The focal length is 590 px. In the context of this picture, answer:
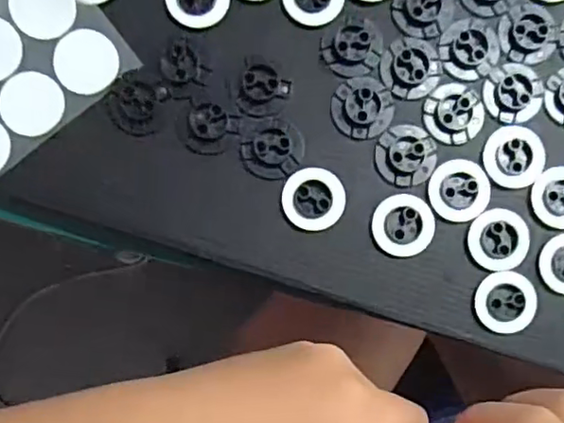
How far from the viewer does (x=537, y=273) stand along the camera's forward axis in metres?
0.272

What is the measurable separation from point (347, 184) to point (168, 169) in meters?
0.082

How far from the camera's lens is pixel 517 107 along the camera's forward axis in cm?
28.6

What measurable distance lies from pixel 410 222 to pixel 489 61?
8.4cm

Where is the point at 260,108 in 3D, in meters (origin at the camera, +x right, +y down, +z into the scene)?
(-0.009, -0.044, 0.280)

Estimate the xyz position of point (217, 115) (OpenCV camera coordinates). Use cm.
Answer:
(-2.9, -4.1, 27.9)

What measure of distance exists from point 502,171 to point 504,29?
66 millimetres

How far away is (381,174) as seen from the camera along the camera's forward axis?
0.278 metres

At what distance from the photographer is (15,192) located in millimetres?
277

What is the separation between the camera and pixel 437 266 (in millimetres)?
272

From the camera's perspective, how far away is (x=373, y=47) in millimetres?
287

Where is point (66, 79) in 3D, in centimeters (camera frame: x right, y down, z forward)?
(-9.5, -5.6, 28.2)

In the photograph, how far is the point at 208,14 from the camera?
0.290m

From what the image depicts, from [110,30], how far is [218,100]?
5.8 cm

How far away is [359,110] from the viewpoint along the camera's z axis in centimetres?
28.2

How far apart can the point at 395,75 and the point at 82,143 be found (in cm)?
14.5

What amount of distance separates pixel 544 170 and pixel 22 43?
242mm

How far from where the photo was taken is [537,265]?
27.3cm
